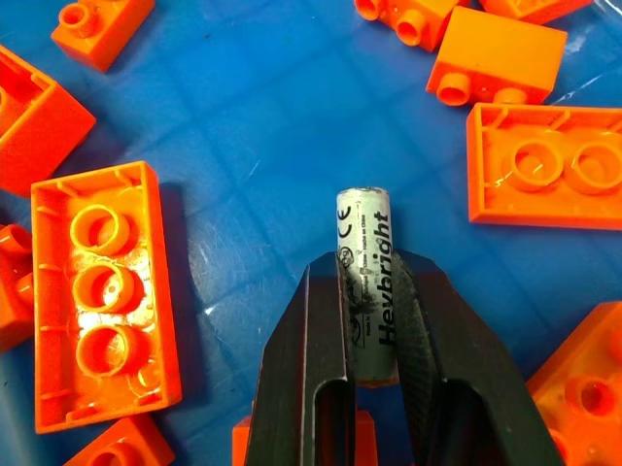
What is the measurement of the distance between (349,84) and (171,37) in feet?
0.216

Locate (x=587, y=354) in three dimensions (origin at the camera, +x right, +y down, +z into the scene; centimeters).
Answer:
(6.7, 2.9, 9.1)

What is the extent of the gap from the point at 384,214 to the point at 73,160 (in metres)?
0.098

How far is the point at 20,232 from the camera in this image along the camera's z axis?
0.104 m

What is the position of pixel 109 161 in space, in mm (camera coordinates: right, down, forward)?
(-63, -23, 121)

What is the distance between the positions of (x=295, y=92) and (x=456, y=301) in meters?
0.088

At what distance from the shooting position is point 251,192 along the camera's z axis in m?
0.118

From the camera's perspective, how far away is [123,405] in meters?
0.093

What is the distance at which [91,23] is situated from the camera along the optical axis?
121 mm

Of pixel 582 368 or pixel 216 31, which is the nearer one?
pixel 582 368

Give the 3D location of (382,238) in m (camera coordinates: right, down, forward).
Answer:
(0.019, 0.001, 0.100)

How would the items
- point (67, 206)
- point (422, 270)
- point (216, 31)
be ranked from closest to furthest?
point (422, 270)
point (67, 206)
point (216, 31)

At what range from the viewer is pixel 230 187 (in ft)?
0.389

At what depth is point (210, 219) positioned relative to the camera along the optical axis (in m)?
0.115

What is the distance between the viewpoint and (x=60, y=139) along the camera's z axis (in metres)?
0.113

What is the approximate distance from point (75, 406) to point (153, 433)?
20 mm

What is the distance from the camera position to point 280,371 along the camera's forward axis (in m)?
0.062

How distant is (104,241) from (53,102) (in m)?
0.041

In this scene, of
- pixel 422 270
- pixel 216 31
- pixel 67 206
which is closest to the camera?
pixel 422 270

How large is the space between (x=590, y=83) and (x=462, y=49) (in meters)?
0.049

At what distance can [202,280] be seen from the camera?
110 millimetres

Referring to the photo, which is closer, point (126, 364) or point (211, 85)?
point (126, 364)
